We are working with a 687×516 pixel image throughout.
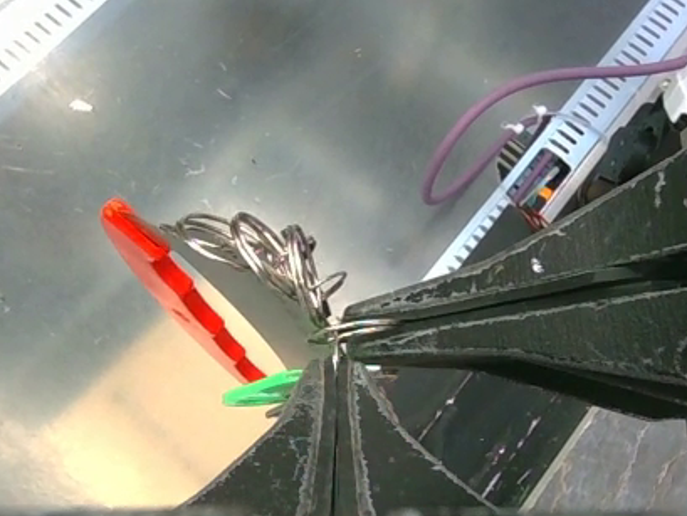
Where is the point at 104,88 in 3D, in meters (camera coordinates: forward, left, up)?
(0.562, 0.183, 0.130)

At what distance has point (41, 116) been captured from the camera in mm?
551

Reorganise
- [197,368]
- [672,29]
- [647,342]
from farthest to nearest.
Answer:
[672,29] → [197,368] → [647,342]

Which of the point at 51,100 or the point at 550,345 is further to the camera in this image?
the point at 51,100

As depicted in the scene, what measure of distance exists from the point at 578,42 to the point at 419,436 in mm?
355

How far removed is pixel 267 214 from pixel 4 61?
0.24 metres

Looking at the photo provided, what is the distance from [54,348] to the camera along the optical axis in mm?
499

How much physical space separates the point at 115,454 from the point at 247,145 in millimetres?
245

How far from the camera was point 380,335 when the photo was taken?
0.508 ft

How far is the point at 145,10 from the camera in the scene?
586 millimetres

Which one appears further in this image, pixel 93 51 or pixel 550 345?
pixel 93 51

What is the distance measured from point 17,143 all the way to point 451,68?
0.34 metres

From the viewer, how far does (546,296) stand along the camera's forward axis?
0.447 ft

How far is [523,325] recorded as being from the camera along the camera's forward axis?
13.6cm

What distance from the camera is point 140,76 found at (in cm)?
56.8

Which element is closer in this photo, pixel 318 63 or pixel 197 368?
pixel 197 368

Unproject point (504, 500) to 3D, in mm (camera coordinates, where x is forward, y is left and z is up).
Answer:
(498, -113, -169)

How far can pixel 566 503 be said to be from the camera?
499mm

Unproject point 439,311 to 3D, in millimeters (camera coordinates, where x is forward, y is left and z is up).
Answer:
(148, -20, -11)

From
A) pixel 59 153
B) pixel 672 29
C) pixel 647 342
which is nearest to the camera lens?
pixel 647 342

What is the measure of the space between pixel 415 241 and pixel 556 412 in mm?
162

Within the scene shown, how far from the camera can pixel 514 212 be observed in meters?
0.56

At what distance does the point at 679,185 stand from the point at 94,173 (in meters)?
0.49
